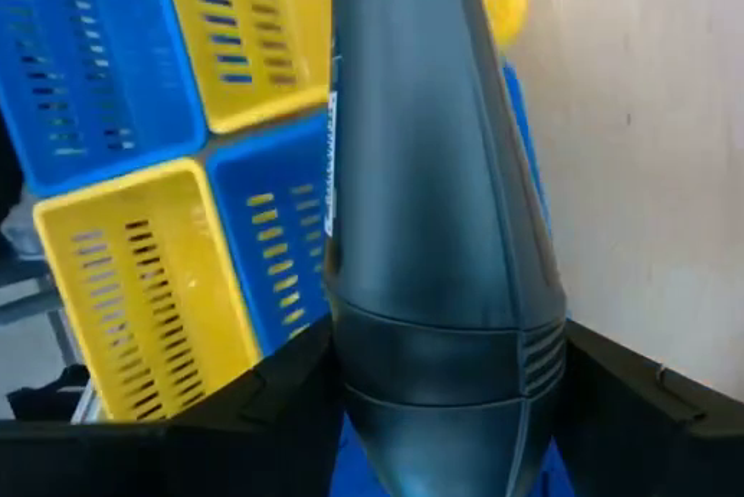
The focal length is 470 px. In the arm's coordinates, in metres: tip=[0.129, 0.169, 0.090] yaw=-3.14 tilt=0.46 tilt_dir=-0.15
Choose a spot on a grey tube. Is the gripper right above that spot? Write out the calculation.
Grey tube: pixel (432, 261)
Going straight down, the gripper lands at: (437, 329)
Error right in the image ≈ 0.010 m
Error up in the image ≈ 0.027 m
Image right, in the arm's axes = (cos(yaw), sin(yaw)) = (cos(-3.14), sin(-3.14)) = (-1.000, -0.002)
Image up, in the arm's axes = (-sin(yaw), cos(yaw)) = (0.002, -1.000)
Move = error right · image right + error up · image up = 0.010 · (-1.000, -0.002) + 0.027 · (0.002, -1.000) = (-0.010, -0.027) m
Goal = tip + move = (0.129, 0.169) + (-0.010, -0.027) = (0.119, 0.142) m
Distance to move = √((-0.010)² + (-0.027)²) = 0.029 m
Lined up (within 0.02 m)? 0.029 ≥ 0.02, so no
